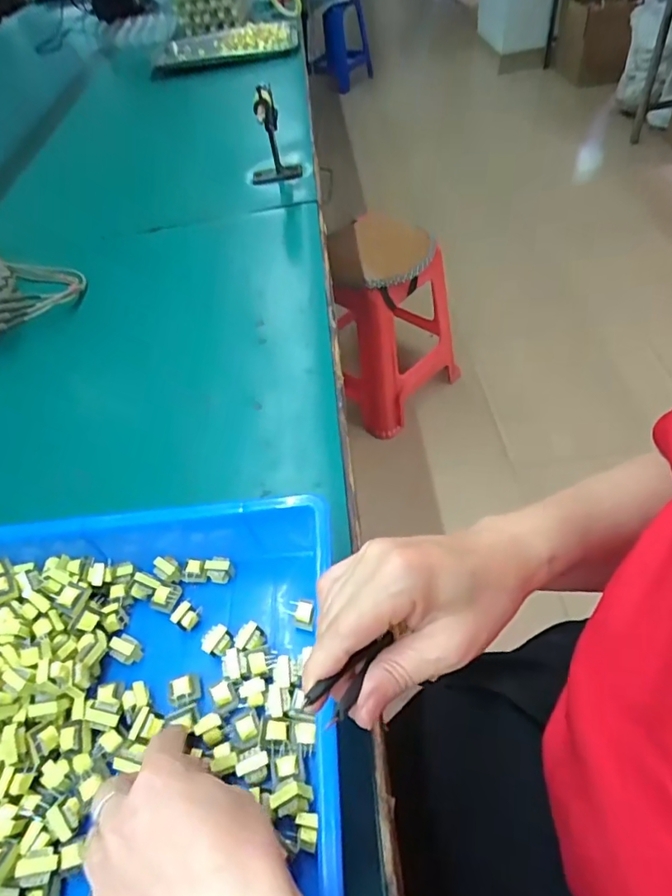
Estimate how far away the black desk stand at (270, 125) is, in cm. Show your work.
Opposite edges: (267, 85), (265, 184)
True size ≈ 15.5 cm
Size in pixels = √((267 − 265)² + (184 − 85)²) = 99 px
Focal length ≈ 530 px
Distance = focal length × true size ÷ size in pixels = 530 × 15.5 ÷ 99 = 83.0 cm
